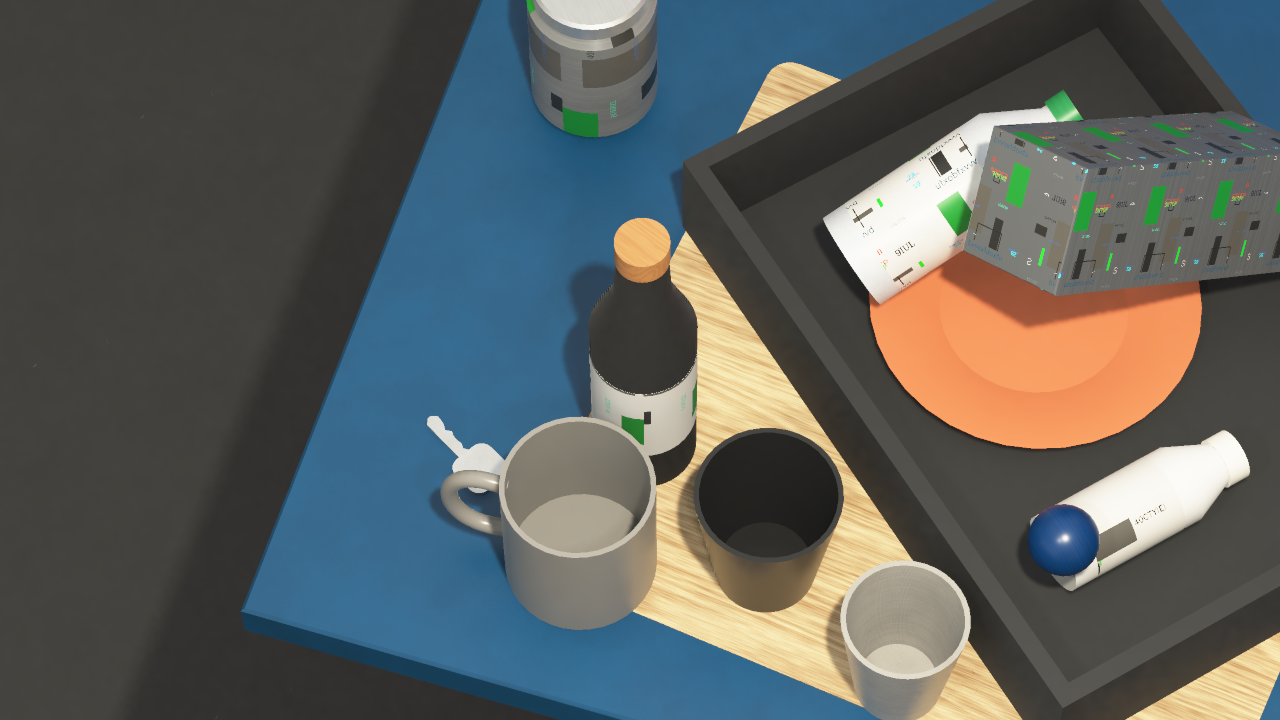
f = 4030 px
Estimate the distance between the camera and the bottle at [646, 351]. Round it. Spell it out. two hundred nineteen centimetres
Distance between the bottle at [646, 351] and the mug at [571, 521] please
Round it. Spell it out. sixteen centimetres
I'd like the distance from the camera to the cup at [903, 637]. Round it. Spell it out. two hundred twenty-six centimetres
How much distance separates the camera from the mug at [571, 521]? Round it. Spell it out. two hundred thirty-one centimetres
